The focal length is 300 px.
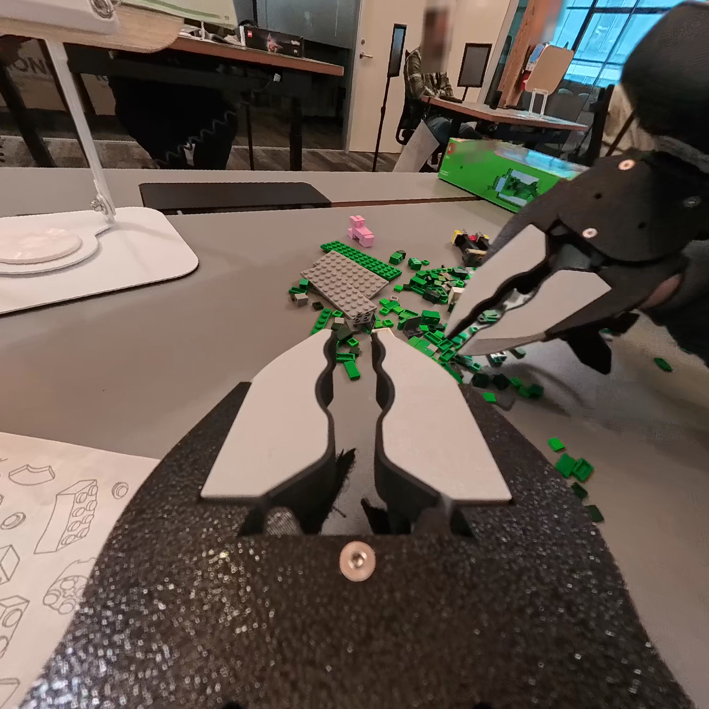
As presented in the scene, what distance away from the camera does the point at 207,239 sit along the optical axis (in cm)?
33.3

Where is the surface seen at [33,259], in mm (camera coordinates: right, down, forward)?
(-264, -78, 244)

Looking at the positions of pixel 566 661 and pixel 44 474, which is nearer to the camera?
pixel 566 661

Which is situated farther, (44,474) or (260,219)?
(260,219)

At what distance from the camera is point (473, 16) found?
138.55 inches

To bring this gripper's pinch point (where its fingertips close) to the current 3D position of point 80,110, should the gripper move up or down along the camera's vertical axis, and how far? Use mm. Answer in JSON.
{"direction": "up", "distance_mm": 194}

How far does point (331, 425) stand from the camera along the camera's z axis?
0.080m

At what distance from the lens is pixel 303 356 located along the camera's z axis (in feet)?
0.352

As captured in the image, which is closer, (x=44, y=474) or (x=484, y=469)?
(x=484, y=469)

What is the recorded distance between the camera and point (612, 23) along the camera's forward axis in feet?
12.562

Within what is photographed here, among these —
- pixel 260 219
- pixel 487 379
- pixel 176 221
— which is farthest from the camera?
pixel 260 219

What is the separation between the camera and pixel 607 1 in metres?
3.805

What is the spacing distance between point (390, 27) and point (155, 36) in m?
4.468

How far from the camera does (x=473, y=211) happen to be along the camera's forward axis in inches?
21.72

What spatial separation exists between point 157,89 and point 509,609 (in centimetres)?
191.6

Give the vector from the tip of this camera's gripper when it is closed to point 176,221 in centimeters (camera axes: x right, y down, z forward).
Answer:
(-21.1, -14.9, 20.9)

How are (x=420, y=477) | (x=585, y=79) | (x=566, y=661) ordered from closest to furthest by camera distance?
(x=566, y=661), (x=420, y=477), (x=585, y=79)

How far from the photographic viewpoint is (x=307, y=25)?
2.903 meters

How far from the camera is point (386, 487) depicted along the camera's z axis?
7.5 cm

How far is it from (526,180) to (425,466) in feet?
2.137

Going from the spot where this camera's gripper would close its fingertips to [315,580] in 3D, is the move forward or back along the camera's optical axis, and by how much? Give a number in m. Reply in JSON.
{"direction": "back", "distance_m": 0.097}

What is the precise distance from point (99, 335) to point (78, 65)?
1.497m

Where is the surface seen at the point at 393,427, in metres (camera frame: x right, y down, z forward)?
(0.010, 0.019, 0.079)

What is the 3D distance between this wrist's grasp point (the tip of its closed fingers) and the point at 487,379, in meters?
0.137

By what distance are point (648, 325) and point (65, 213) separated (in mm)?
655

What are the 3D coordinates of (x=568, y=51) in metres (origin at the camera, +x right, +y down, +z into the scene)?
(1.470, -2.079, 2.044)

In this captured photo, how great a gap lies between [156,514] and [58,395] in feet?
0.589
